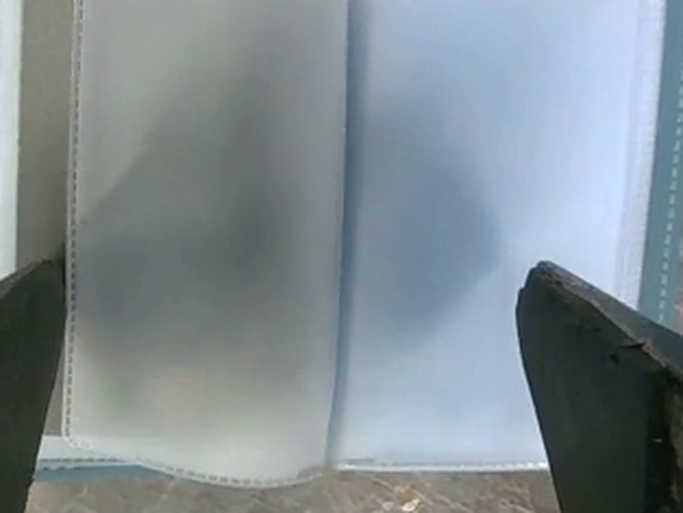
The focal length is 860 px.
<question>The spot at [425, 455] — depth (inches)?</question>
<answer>6.9 in</answer>
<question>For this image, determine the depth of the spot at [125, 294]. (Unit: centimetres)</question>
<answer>15.0 cm</answer>
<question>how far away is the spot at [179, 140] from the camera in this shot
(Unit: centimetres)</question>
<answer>14.4 cm</answer>
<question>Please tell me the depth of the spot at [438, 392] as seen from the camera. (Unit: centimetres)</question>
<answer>17.3 cm</answer>
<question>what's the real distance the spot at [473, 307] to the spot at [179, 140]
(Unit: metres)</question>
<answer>0.067 m</answer>
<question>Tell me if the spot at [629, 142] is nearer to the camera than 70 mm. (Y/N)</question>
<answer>N</answer>
